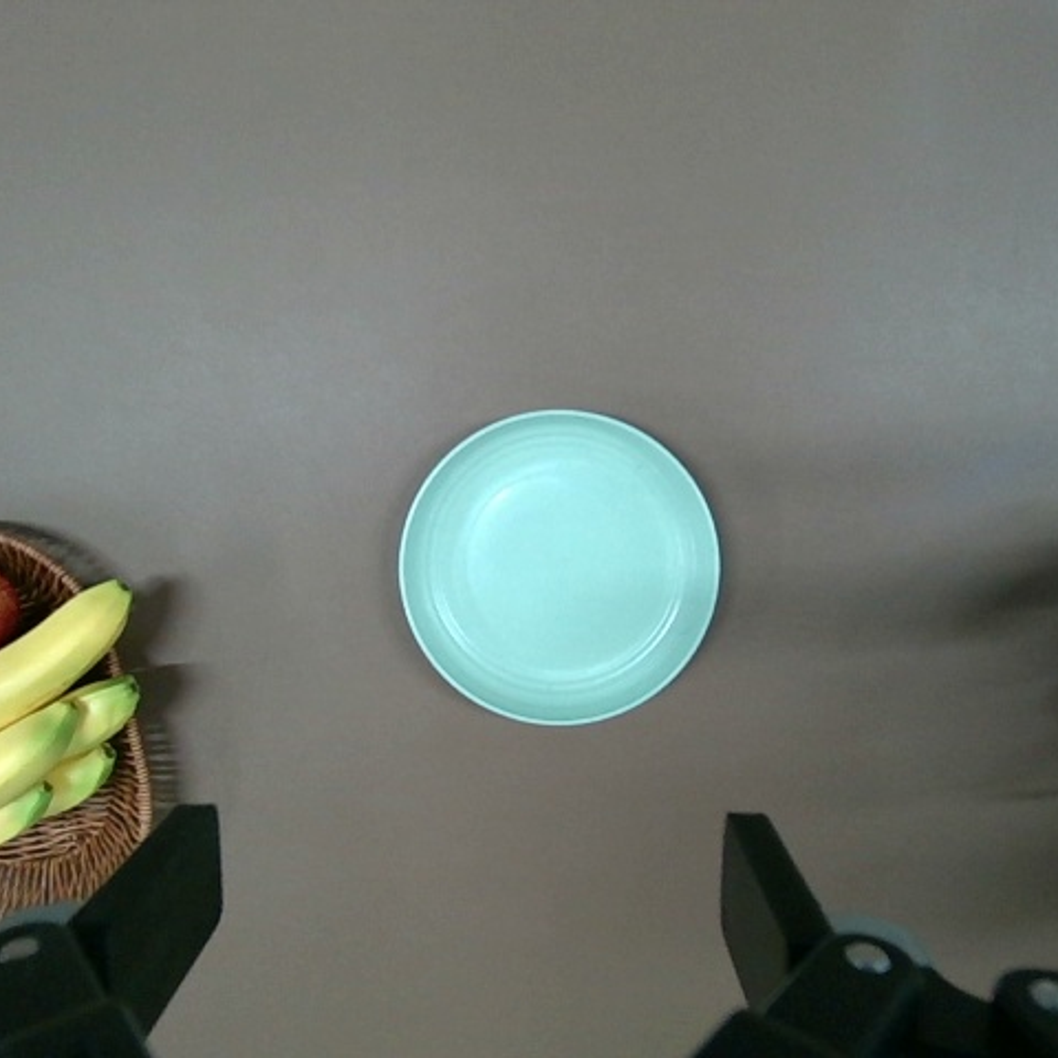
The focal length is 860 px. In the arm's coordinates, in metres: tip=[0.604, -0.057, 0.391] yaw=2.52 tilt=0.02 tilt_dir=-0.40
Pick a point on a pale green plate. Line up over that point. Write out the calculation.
Pale green plate: at (560, 552)
Spot straight below the gripper: (523, 579)
Error right in the picture ~ 0.024 m
Error up in the picture ~ 0.017 m
Picture right, in the arm's axes = (cos(yaw), sin(yaw)) = (cos(2.52), sin(2.52)) = (-0.813, 0.582)
Picture up, in the arm's axes = (-sin(yaw), cos(yaw)) = (-0.582, -0.813)
Move = error right * picture right + error up * picture up = 0.024 * (-0.813, 0.582) + 0.017 * (-0.582, -0.813) = (-0.029, 0.000) m
Target = tip + move = (0.604, -0.057) + (-0.029, 0.000) = (0.575, -0.057) m
Distance to move = sqrt((-0.029)**2 + 0.000**2) = 0.029 m
Lined up already (within 0.02 m)? 0.029 >= 0.02, so no
